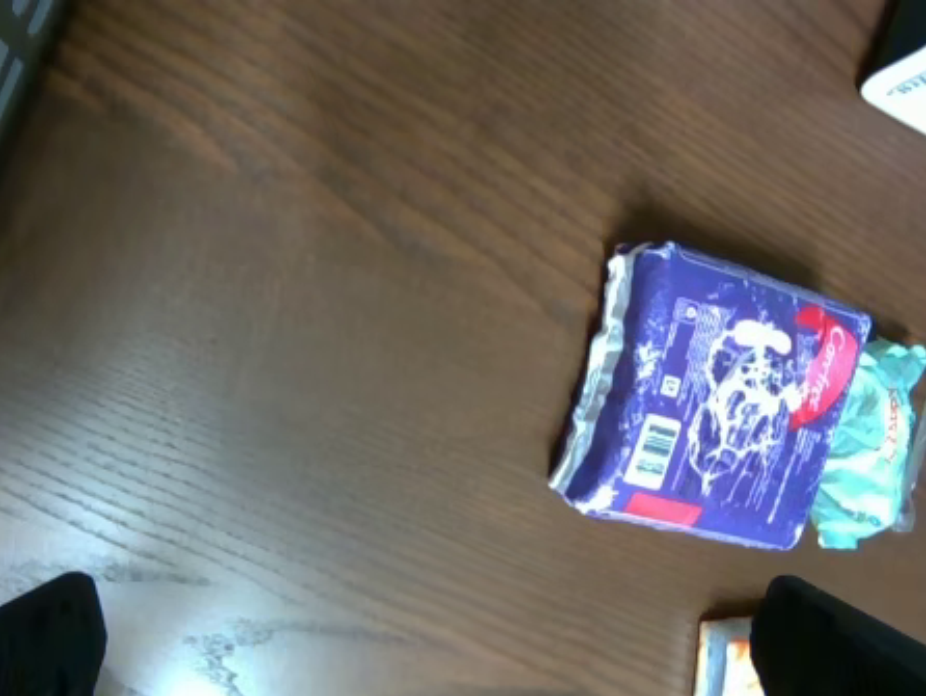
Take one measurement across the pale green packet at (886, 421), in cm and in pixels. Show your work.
Physical size ≈ 11.6 cm
Edges: (854, 548), (905, 347)
Apparent size = √((905 − 854)² + (548 − 347)²) = 207 px
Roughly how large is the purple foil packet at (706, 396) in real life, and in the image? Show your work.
Physical size ≈ 12.4 cm
Edges: (664, 528), (747, 271)
Apparent size = √((747 − 664)² + (528 − 271)²) = 270 px
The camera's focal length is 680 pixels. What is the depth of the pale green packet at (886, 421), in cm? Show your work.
Depth = focal length × physical size ÷ apparent size = 680 × 11.6 ÷ 207 = 38.1 cm
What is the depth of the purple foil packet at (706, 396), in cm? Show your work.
Depth = focal length × physical size ÷ apparent size = 680 × 12.4 ÷ 270 = 31.2 cm
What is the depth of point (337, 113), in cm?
30.9
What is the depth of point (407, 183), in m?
0.320
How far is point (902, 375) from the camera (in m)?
0.359
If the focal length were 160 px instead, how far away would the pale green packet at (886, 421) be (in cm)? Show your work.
Depth = focal length × physical size ÷ apparent size = 160 × 11.6 ÷ 207 = 9.0 cm
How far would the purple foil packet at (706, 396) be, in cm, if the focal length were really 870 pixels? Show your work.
Depth = focal length × physical size ÷ apparent size = 870 × 12.4 ÷ 270 = 40.0 cm
